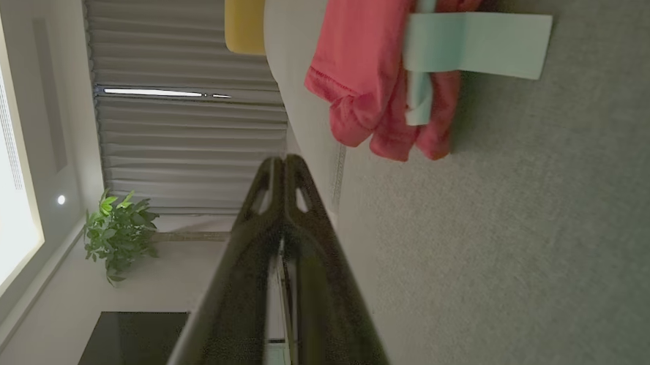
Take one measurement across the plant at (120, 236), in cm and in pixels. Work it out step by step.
Actual size ≈ 71.8 cm
Endpoints: (120, 202), (122, 280)
Apparent size = √((122 - 120)² + (280 - 202)²) = 78 px
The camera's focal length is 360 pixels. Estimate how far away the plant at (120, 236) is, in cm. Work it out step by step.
Distance = focal length × actual size / apparent size = 360 × 71.8 / 78 = 331.4 cm
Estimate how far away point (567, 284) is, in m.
0.13
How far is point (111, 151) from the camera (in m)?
3.95
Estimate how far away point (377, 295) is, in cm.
28.9
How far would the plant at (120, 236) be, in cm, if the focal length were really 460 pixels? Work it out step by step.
Distance = focal length × actual size / apparent size = 460 × 71.8 / 78 = 423.4 cm
